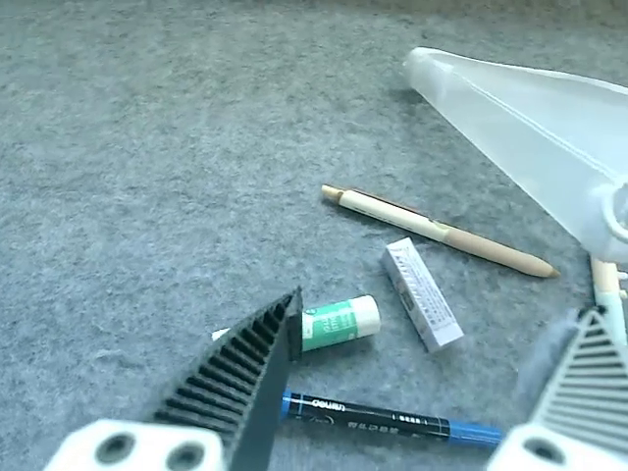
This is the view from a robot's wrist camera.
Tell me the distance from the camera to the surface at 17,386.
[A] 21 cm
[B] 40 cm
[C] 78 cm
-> [A] 21 cm
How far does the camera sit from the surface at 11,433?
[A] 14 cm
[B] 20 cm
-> [B] 20 cm
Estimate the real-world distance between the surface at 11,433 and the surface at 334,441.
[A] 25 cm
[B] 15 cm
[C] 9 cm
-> [B] 15 cm
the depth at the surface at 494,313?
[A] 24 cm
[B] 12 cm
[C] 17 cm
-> [A] 24 cm
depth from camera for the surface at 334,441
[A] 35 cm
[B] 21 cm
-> [B] 21 cm
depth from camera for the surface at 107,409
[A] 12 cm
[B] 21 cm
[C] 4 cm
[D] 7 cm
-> [B] 21 cm
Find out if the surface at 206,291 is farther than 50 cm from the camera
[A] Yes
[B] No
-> [B] No
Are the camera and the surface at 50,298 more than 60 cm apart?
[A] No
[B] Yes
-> [A] No
